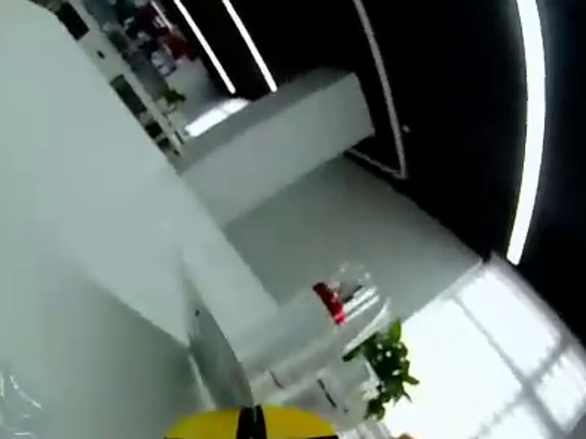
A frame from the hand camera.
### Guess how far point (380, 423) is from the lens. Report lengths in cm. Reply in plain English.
Relative to the camera, point (380, 423) sits at a depth of 190.1 cm.

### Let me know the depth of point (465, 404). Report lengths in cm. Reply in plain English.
The estimated depth of point (465, 404) from the camera is 181.3 cm.

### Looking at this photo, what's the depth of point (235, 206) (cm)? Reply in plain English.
Along the camera's viewing axis, point (235, 206) is 306.0 cm out.

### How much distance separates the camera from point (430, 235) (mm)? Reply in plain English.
The z-distance from the camera to point (430, 235) is 2974 mm.

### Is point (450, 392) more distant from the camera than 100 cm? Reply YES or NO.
YES

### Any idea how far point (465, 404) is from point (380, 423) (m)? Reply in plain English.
From point (465, 404) to point (380, 423) it is 0.685 m.

